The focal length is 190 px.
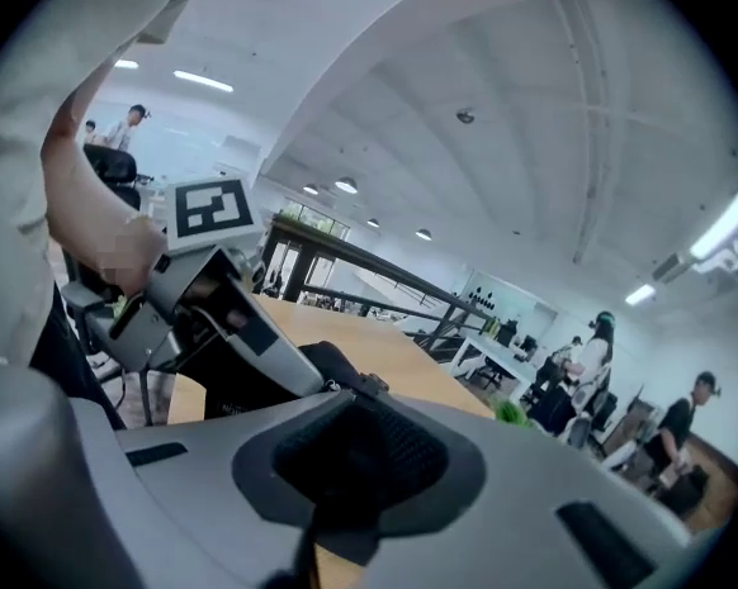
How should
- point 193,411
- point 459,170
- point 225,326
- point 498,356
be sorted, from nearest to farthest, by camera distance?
point 225,326 → point 193,411 → point 498,356 → point 459,170

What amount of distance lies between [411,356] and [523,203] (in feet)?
16.127

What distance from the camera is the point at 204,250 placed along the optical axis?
0.095 metres

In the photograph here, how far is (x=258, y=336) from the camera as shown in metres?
0.114

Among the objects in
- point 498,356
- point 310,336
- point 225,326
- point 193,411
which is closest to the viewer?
point 225,326

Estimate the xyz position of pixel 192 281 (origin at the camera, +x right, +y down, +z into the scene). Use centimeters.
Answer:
(-11.0, -0.9, 9.3)

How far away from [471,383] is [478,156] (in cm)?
405.2

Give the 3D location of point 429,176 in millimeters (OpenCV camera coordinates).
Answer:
(1619, -3139, 4579)

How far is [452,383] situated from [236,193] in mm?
751

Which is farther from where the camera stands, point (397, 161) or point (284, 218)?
point (397, 161)

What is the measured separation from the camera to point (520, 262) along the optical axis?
16.512 ft

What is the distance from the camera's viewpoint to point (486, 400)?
2279 mm

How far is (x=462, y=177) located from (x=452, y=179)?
30.2 cm

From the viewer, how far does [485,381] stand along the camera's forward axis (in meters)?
2.910

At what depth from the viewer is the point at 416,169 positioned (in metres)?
4.476

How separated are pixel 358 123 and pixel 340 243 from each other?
432.7cm

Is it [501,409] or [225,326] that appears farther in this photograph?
[501,409]

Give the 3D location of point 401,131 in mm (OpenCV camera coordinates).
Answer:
(691, -3342, 3237)

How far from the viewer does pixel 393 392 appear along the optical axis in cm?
43.9

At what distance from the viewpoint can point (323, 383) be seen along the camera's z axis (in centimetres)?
14.0

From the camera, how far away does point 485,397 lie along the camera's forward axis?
2.364 metres

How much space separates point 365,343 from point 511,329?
3.380m

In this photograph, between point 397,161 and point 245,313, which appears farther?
point 397,161
